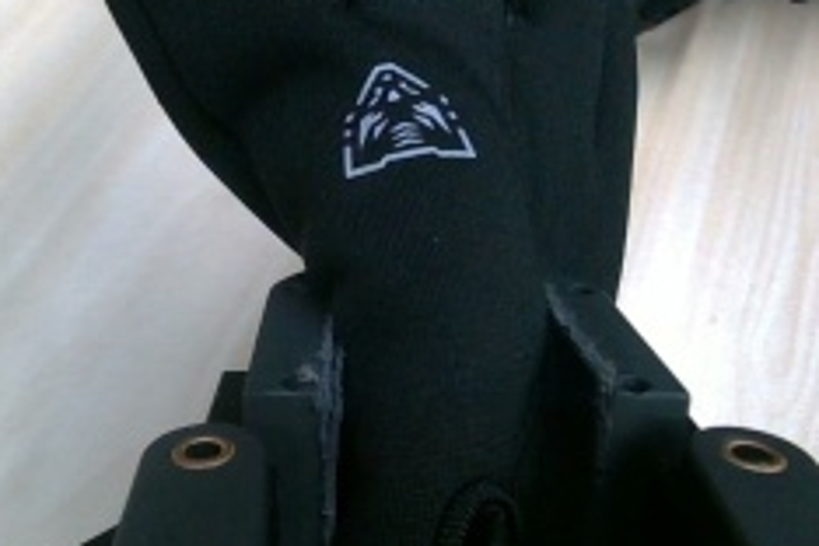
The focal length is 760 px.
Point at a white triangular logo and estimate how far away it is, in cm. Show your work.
Pixel: (411, 120)
Edges: (343, 125), (453, 106)
Apparent size = √((453 − 343)² + (125 − 106)²) = 112 px
Real size ≈ 1.5 cm
Depth = focal length × real size ÷ apparent size = 760 × 1.5 ÷ 112 = 10.2 cm
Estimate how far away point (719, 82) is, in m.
0.291
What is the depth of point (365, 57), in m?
0.105
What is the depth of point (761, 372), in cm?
24.2
